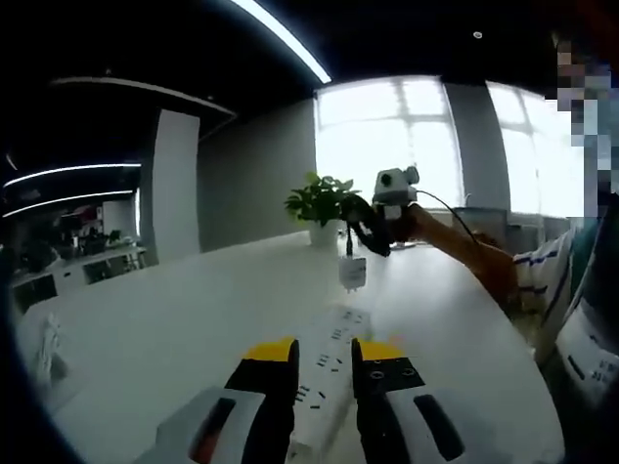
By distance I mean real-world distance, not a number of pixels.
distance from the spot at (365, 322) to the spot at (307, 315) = 9.2 centimeters.
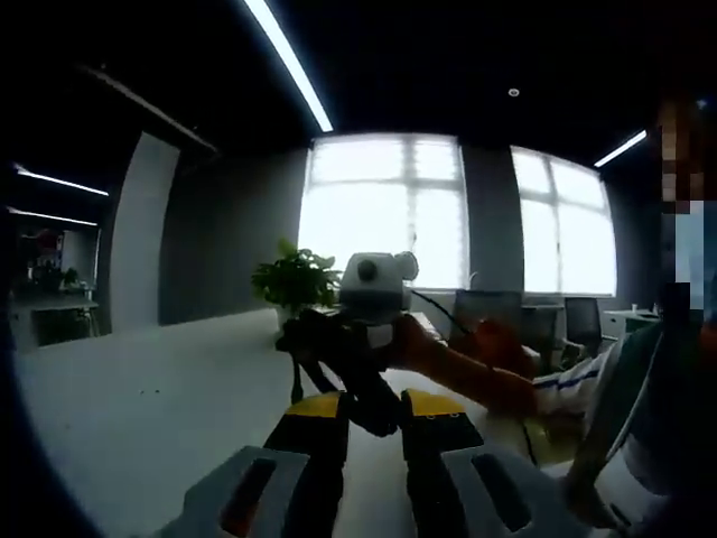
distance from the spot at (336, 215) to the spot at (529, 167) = 236.4 centimeters.
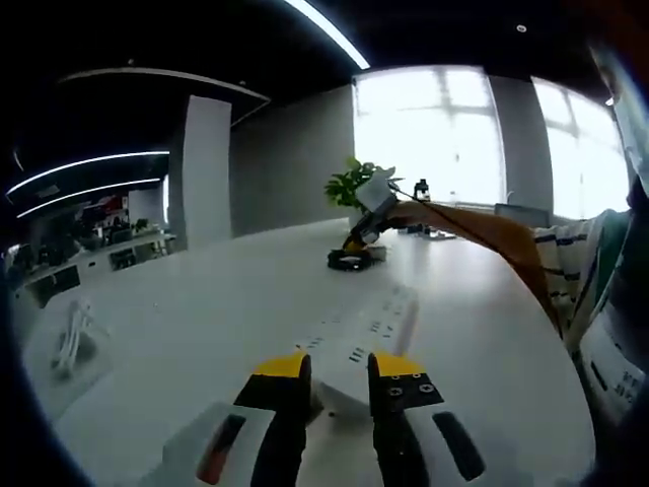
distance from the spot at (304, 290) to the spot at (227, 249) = 49.2 centimeters.
